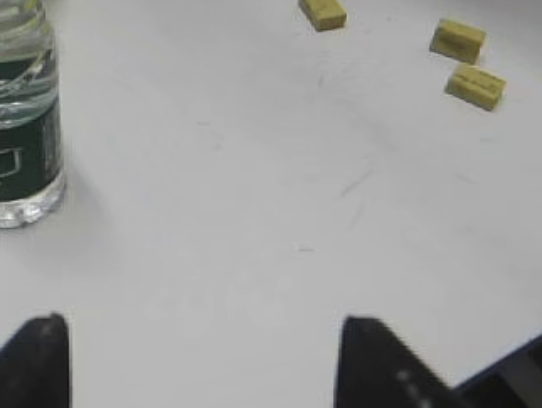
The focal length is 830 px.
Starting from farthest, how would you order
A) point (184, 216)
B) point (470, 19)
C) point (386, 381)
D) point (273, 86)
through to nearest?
point (470, 19), point (273, 86), point (184, 216), point (386, 381)

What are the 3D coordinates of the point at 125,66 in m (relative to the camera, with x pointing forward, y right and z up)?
(0.522, -0.093, 0.088)

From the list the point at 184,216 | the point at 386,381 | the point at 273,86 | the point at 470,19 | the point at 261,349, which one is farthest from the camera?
the point at 470,19

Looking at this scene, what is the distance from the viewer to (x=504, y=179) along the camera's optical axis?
0.50 m

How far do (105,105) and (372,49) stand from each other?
0.19 metres

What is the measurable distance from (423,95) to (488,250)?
0.12 meters

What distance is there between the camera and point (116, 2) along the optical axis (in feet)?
1.85

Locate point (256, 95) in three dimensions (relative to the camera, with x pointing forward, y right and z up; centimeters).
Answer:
(52.2, -0.9, 6.9)

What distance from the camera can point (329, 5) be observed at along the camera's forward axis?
22.66 inches

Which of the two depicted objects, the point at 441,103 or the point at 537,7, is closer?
the point at 441,103

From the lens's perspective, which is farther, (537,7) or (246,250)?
(537,7)

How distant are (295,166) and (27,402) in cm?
39.8

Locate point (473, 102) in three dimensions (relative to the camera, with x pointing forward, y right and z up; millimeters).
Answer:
(543, 128, 65)

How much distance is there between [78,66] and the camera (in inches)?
20.32

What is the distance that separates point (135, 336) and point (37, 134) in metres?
0.11

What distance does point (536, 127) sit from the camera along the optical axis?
0.54 meters

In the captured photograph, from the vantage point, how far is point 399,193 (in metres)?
0.48

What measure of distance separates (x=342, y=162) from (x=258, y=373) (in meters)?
0.15

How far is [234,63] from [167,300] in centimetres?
19.1

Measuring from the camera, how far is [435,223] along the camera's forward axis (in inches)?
18.65

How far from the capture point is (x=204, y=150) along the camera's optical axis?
1.588 feet

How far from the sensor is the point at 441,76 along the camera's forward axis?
55.8 centimetres

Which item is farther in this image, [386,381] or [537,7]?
[537,7]
